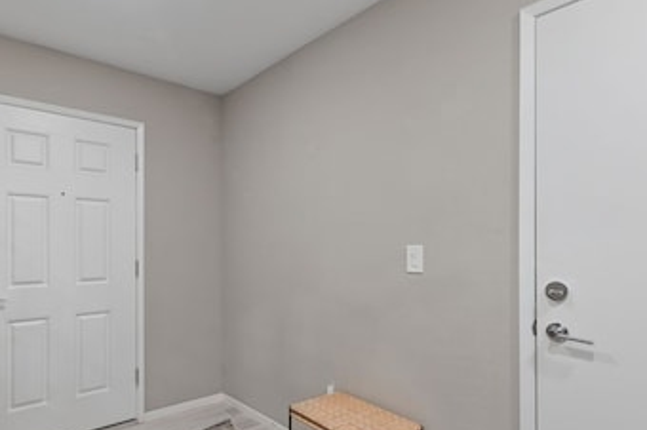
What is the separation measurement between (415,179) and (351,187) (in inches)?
15.7

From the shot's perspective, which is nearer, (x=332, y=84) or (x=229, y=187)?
(x=332, y=84)

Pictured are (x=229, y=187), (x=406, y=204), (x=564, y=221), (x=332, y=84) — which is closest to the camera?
(x=564, y=221)

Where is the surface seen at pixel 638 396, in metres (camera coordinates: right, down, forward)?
(0.97, 0.58, 1.41)

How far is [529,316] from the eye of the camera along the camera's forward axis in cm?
163

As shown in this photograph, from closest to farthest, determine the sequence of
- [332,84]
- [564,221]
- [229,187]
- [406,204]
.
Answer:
1. [564,221]
2. [406,204]
3. [332,84]
4. [229,187]

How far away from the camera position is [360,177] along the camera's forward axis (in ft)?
7.49

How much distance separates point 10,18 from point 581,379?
3.06 metres

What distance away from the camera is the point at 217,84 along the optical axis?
3.15m

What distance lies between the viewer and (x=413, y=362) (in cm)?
197

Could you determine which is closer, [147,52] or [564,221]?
[564,221]

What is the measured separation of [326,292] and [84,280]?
1548 mm

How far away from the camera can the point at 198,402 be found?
3.01 meters

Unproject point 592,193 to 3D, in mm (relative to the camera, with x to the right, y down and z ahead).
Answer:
(876, -58, 1547)

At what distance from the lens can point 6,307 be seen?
2.19 m

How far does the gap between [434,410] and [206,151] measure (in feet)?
7.80

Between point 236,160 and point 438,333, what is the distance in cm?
195

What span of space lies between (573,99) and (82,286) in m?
2.69

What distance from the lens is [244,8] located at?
7.32 feet

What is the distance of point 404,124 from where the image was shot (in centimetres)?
211

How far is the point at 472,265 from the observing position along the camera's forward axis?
182 cm

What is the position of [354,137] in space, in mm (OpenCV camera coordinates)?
(140, -391, 2331)
